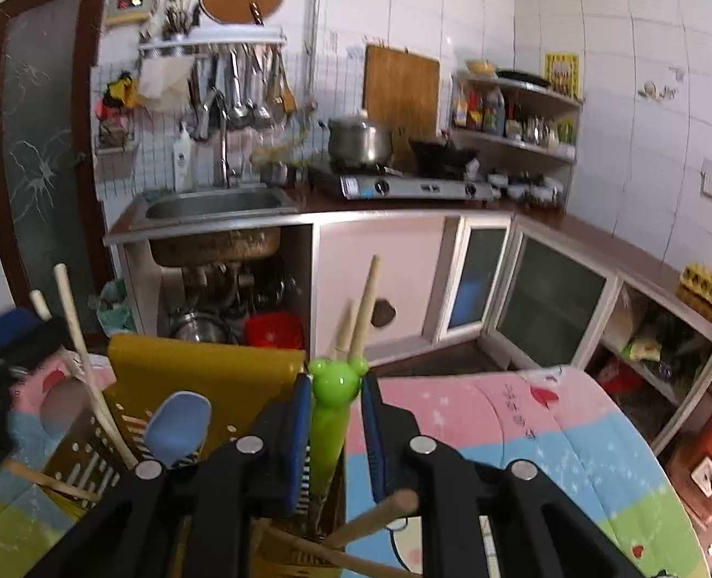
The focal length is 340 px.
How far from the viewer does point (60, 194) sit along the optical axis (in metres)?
0.98

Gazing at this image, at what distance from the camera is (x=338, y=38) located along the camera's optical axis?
3.930ft

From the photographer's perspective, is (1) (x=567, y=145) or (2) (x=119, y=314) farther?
(1) (x=567, y=145)

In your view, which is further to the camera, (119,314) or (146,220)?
(119,314)

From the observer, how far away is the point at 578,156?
1.44 metres

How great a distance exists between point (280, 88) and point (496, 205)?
1.05m

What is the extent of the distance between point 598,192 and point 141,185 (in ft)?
7.21

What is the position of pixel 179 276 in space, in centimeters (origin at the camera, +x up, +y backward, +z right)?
(6.2, -139.0, -81.0)

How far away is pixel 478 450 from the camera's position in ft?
0.89

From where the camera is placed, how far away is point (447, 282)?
1343 mm

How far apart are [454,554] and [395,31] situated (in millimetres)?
1809

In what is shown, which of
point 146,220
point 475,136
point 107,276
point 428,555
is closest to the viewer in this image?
point 428,555

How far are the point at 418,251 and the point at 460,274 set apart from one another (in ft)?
0.75

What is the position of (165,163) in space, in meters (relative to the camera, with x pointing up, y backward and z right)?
(0.525, -1.147, -0.776)

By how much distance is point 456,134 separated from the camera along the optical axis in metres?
1.63

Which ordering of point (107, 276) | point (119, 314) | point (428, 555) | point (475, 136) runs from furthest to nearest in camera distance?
point (475, 136)
point (107, 276)
point (119, 314)
point (428, 555)

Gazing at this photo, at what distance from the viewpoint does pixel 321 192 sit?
3.879 ft

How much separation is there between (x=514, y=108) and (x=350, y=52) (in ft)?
3.02

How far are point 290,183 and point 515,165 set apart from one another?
1.39 meters

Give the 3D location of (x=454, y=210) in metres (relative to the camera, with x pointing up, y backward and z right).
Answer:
(0.288, -1.175, 0.364)

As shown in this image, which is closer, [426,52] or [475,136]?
[426,52]

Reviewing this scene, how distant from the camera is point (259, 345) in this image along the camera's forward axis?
1.18m

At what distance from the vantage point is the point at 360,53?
1.27 meters
